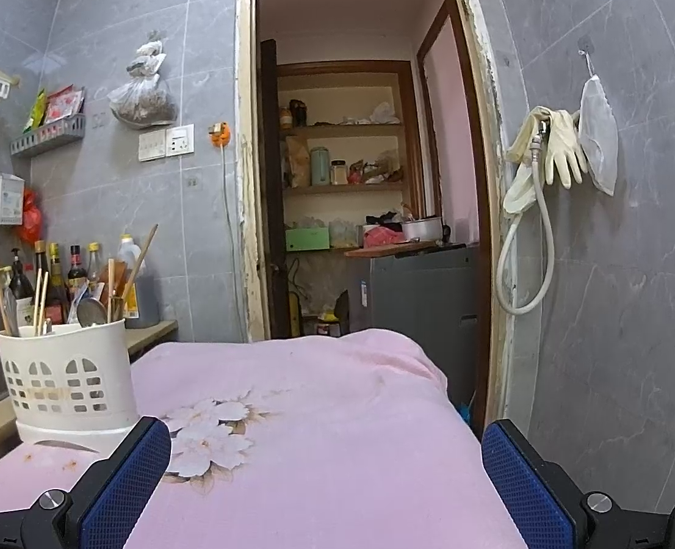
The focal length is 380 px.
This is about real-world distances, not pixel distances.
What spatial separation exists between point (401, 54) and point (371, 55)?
0.637ft

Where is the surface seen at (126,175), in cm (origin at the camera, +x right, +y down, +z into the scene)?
(-60.4, -30.1, 94.0)

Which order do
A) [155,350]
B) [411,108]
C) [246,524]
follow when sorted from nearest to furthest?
1. [246,524]
2. [155,350]
3. [411,108]

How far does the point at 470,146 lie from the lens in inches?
60.51

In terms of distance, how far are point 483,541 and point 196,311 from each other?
941 millimetres

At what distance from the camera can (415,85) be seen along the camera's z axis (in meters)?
2.11

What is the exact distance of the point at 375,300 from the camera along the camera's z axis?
137.1 centimetres

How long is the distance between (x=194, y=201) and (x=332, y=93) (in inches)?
66.01

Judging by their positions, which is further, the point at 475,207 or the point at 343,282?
the point at 343,282

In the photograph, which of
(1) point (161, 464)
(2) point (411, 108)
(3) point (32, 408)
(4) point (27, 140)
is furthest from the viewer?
(2) point (411, 108)

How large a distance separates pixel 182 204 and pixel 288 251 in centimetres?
120.2

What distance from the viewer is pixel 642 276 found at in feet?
1.89

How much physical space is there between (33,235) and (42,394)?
896 millimetres

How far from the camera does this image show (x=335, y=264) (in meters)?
2.32

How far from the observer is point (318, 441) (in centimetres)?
33.1

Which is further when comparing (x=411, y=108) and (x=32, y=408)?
(x=411, y=108)

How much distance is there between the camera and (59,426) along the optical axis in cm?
28.7

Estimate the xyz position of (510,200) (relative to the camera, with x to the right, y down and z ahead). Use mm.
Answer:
(445, -198, 886)

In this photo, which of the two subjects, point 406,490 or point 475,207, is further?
point 475,207

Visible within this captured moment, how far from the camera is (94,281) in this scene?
2.910 feet

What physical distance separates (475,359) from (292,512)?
1346mm

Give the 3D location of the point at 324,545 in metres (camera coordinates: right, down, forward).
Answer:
(-0.006, 0.169, 0.191)

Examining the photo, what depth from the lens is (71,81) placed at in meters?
0.90
